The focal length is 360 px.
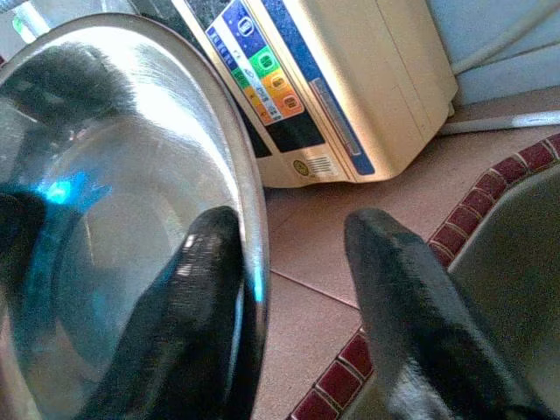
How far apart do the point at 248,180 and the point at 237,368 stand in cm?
4.0

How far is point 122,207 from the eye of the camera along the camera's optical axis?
0.148 metres

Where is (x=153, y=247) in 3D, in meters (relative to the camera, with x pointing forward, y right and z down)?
(0.136, -0.049, 0.017)

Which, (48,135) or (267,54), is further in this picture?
(267,54)

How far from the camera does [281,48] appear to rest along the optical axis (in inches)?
10.29

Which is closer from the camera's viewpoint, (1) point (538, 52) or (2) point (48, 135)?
(2) point (48, 135)

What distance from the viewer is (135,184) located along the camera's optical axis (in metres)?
0.146

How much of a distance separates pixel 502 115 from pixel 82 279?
340 millimetres

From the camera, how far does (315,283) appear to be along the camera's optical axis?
259 mm

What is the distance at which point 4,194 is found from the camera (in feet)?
0.508

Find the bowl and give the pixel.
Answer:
(105, 175)

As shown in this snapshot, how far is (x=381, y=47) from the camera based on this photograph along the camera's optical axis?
264 millimetres

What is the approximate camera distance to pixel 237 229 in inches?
3.13

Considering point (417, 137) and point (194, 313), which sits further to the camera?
point (417, 137)

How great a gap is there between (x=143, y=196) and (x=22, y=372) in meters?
0.092

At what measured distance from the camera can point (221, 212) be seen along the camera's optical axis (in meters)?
0.084

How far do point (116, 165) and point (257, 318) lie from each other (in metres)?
0.111

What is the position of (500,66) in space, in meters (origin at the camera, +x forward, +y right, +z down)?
(0.316, 0.201, -0.126)
